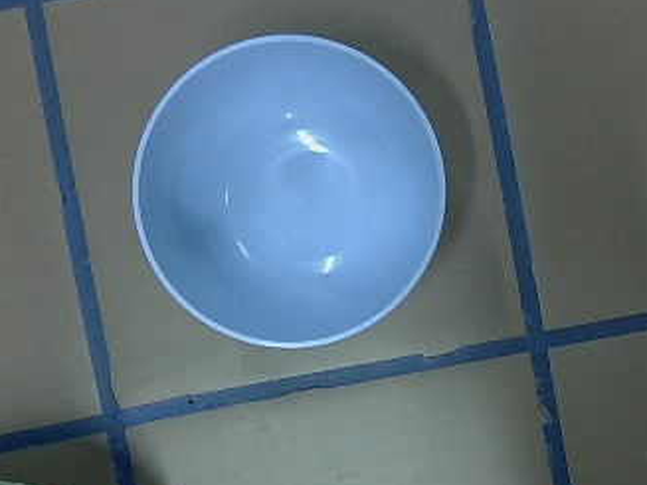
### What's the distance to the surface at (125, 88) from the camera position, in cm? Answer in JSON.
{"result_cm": 53.3}

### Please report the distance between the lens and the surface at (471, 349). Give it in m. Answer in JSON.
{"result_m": 0.504}

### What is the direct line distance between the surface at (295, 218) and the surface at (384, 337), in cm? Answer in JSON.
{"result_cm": 8.2}

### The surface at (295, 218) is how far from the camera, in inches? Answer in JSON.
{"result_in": 19.9}

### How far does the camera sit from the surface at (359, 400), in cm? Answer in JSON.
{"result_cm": 51.2}

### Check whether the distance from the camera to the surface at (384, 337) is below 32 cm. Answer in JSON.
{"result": false}

